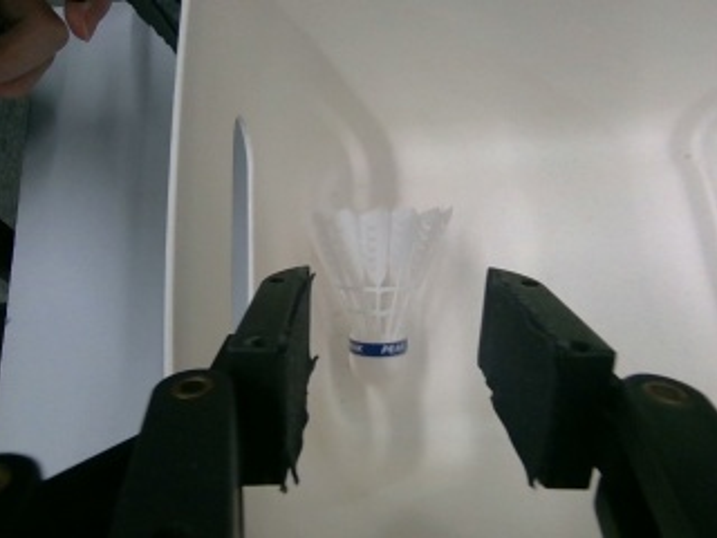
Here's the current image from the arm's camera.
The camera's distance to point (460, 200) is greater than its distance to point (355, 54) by 5.5 centimetres.
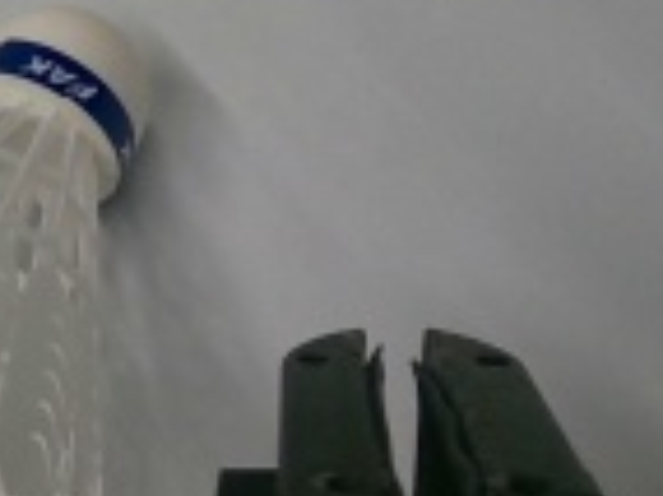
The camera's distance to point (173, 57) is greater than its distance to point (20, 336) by 5.6 centimetres.
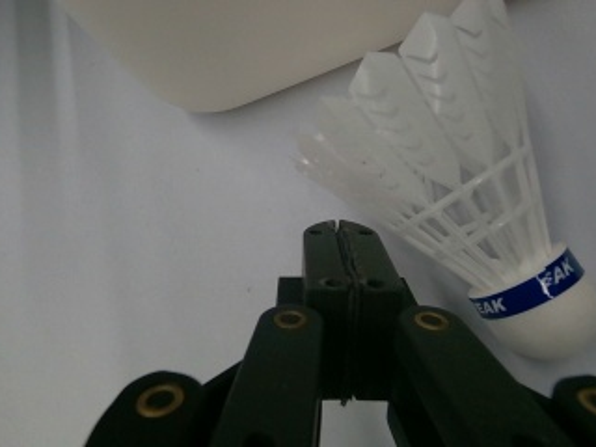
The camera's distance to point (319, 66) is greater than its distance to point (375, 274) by 5.9 centimetres.
